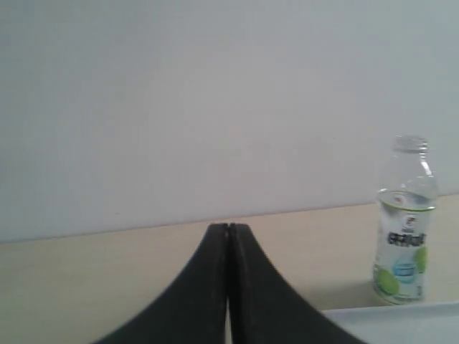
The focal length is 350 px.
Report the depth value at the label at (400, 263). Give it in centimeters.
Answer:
45.8 cm
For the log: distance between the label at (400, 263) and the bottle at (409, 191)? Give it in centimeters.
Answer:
9.6 cm
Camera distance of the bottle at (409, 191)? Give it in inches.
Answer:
17.2 in
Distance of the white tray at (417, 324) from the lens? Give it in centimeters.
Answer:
44.4 cm
